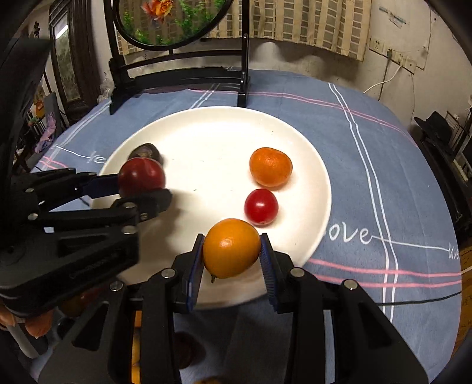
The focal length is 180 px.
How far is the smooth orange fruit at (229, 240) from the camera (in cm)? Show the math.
Real size ~ 3.4 cm
Edges: (224, 219), (238, 275)
Apparent size = sqrt((238 - 224)**2 + (275 - 219)**2) = 58 px
Distance from the camera = focal length * real size / apparent size = 180 * 3.4 / 58 = 10.6 cm
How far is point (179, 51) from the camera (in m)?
0.82
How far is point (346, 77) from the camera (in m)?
0.69
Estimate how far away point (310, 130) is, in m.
0.26
